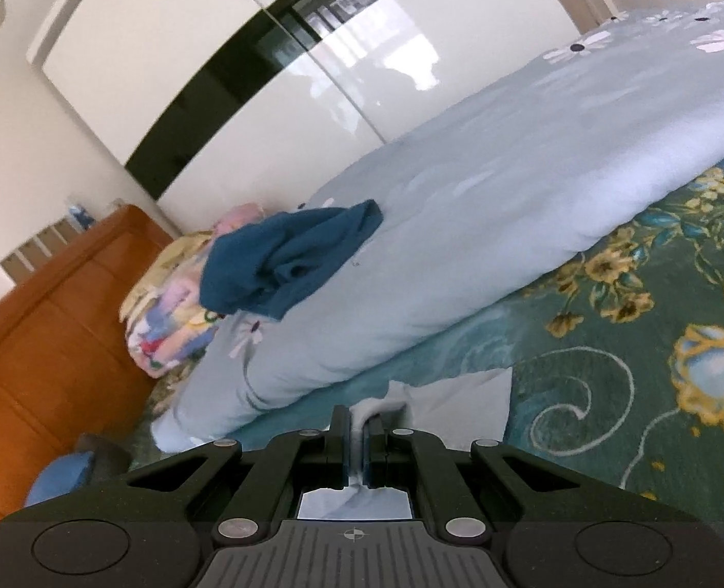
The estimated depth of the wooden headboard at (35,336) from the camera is 0.84 metres.
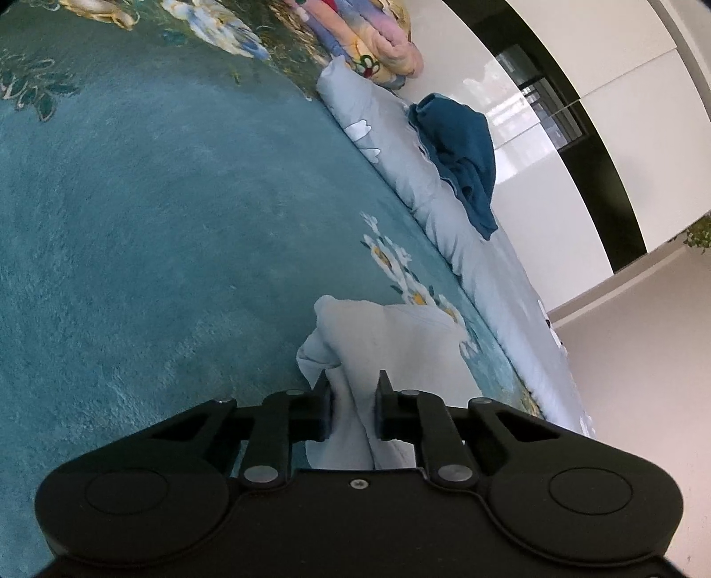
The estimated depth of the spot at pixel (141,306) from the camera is 0.11 metres.
